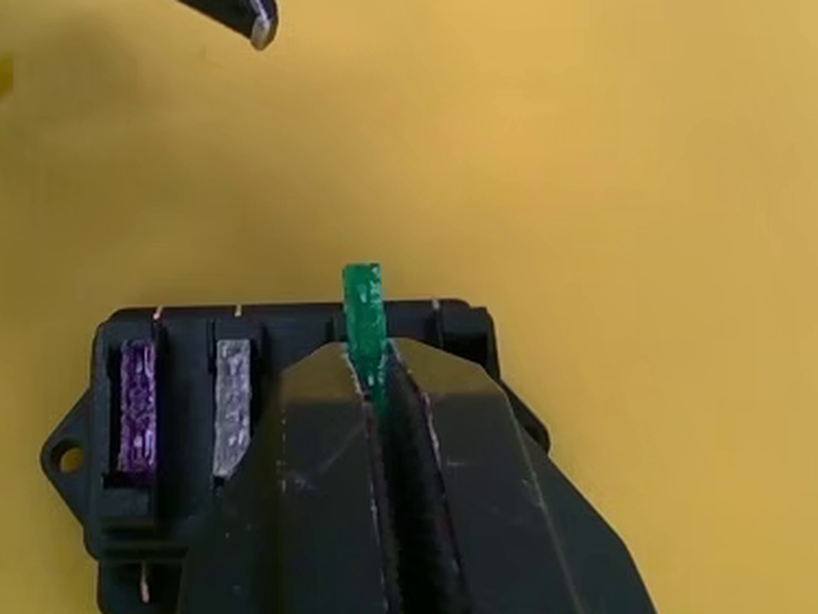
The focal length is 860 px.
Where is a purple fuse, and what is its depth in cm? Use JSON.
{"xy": [141, 354], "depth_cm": 13.0}
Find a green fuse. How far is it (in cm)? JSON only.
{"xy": [365, 305], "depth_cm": 10.9}
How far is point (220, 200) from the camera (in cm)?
16.4
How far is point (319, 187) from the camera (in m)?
0.165
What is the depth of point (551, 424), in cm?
14.7
